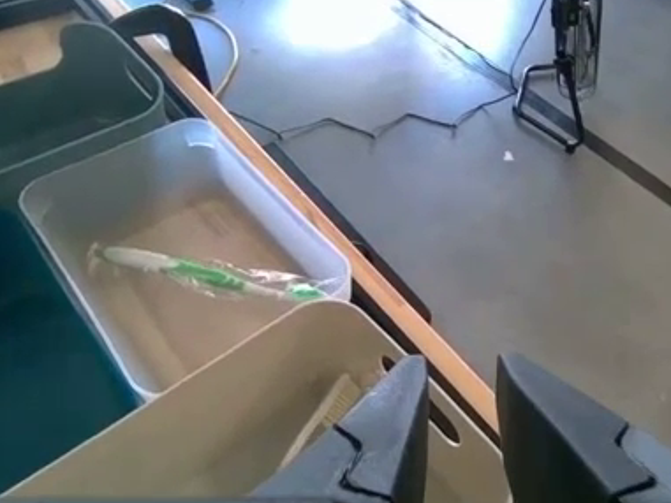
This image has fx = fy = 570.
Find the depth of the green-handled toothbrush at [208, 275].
About 14.8 in

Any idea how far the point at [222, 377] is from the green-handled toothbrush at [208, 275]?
About 4.3 in

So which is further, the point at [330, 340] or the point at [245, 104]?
The point at [245, 104]

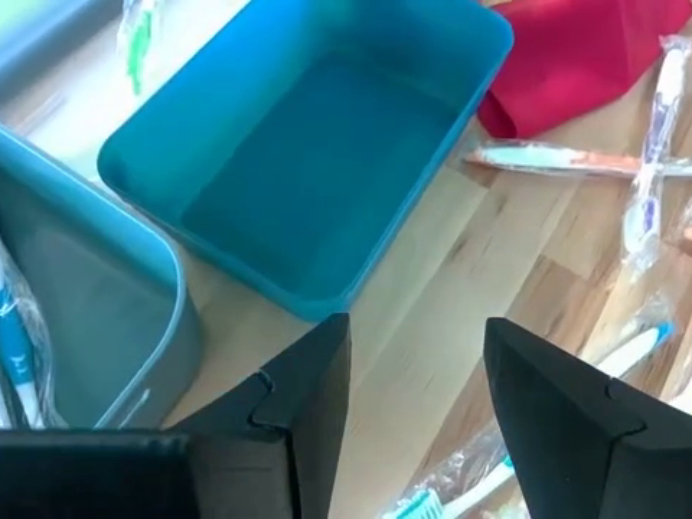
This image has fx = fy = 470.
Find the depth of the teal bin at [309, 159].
About 11.1 in

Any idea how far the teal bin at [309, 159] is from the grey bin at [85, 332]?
About 5.9 in

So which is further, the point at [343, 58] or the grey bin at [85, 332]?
The point at [343, 58]

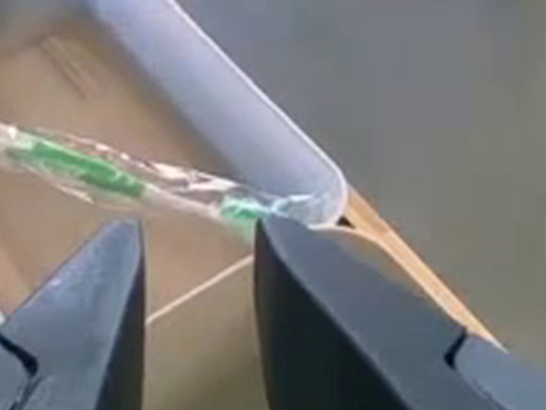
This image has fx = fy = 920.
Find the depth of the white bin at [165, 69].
About 15.0 in

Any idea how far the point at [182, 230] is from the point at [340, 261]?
About 10.5 in

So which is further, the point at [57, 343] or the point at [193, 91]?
The point at [193, 91]

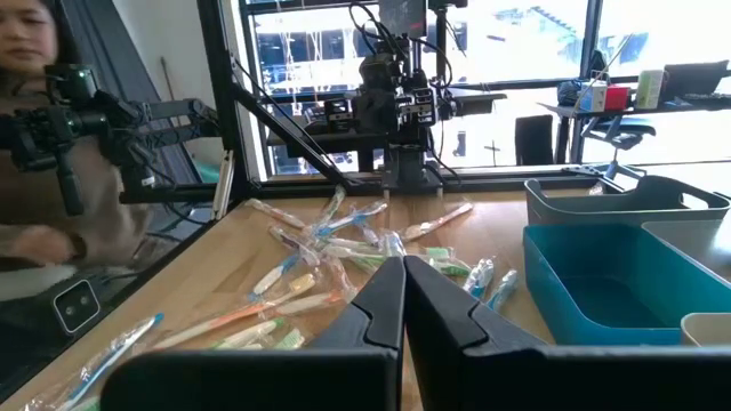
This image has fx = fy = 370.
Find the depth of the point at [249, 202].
About 29.2 in

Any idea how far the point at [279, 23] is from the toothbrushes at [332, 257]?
About 139.2 in

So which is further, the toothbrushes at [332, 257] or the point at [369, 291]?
The toothbrushes at [332, 257]

